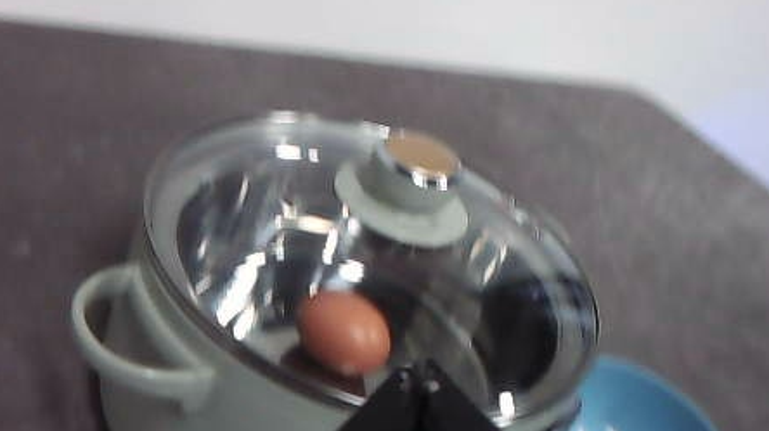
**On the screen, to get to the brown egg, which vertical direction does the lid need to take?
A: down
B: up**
A: down

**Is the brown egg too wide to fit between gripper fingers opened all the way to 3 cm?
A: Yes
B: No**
A: Yes

